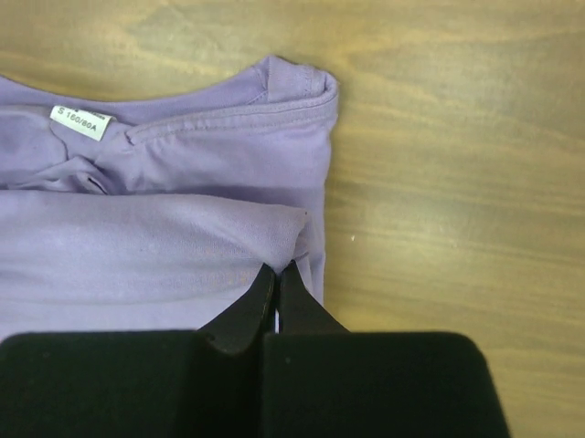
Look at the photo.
> What depth would a depth sensor at the camera report for the surface at (125,106)? I need it in centimetres. Tell me briefly.
Around 17.9 centimetres.
> the depth at the surface at (200,130)? I need it in centimetres. Tell me briefly.
The surface at (200,130) sits about 17.4 centimetres away.
> What's the depth of the surface at (544,201) in this frame? I need it in centimetres. Tell me briefly.
About 18.6 centimetres from the camera.
> As seen in the photo, which lies farther from the camera: the surface at (50,187) or the surface at (239,364)? Tell me briefly.
The surface at (50,187).
> What's the camera's distance to the surface at (22,207)? I need it in centimetres. Tell me briefly.
Looks like 18.2 centimetres.
> Find the depth of the surface at (250,195). I need it in centimetres. Tell me briefly.
Roughly 18.0 centimetres from the viewpoint.
